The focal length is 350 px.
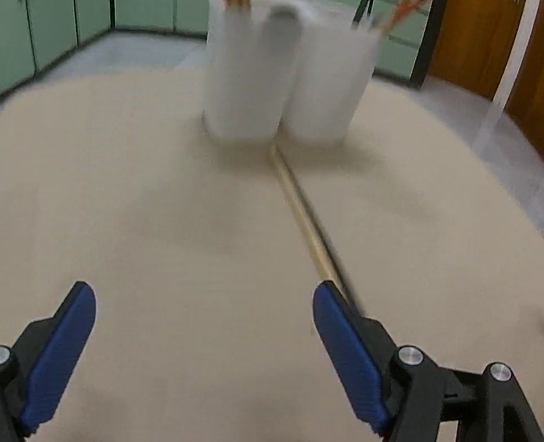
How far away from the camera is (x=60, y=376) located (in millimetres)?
72

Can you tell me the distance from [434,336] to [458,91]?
2.73m

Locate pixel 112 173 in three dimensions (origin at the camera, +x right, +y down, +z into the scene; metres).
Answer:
(-0.120, -0.036, 0.241)

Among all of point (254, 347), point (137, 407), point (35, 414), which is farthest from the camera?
point (254, 347)

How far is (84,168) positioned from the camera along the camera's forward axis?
0.24 m

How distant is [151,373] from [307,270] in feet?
0.36

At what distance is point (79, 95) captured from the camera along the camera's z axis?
31.2cm

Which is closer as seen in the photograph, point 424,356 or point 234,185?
point 424,356

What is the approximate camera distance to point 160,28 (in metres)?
1.93

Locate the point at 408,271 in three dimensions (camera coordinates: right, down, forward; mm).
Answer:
(98, 36, 232)

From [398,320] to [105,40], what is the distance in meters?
2.32

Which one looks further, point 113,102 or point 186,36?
point 186,36

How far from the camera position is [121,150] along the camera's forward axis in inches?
10.31

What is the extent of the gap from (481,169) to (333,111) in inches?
8.70

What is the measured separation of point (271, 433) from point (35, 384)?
0.387ft

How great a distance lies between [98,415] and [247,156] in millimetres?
222

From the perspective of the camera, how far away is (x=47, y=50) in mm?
1312

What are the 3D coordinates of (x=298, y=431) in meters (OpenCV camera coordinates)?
(0.017, 0.101, 0.146)

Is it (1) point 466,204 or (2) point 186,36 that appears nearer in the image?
(1) point 466,204

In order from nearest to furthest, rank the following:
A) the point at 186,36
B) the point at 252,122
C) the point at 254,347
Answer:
the point at 254,347, the point at 252,122, the point at 186,36

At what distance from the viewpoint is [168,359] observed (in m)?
0.16

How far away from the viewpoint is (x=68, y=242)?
0.19m

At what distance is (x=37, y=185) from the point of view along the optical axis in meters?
0.22
